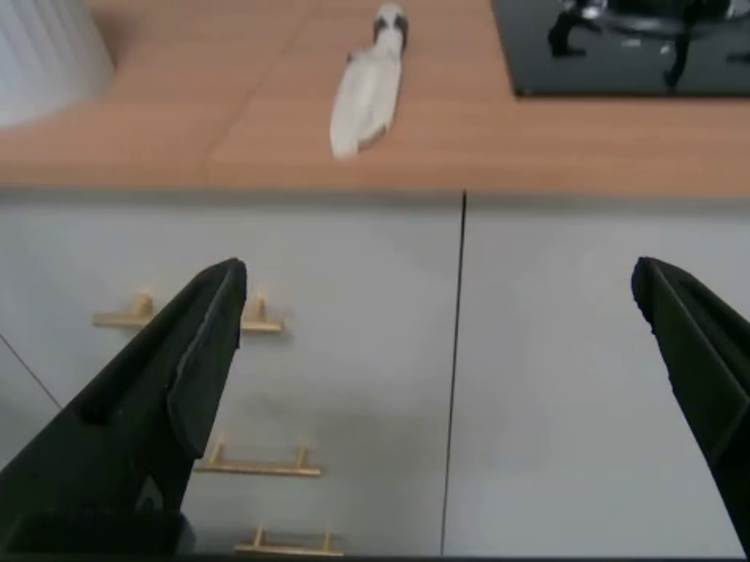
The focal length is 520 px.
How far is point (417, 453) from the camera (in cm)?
50.7
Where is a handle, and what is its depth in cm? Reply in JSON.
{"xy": [220, 466], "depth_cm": 53.1}
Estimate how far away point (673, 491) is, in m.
0.54
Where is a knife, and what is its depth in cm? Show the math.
Position in the image: (370, 84)
Endpoints: (345, 76), (398, 87)
Apparent size = sqrt((398 - 345)^2 + (87 - 76)^2) = 54 px
Physical size ≈ 3.3 cm
Distance from the camera = focal length * physical size / apparent size = 520 * 3.3 / 54 = 31.8 cm
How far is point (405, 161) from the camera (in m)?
0.27
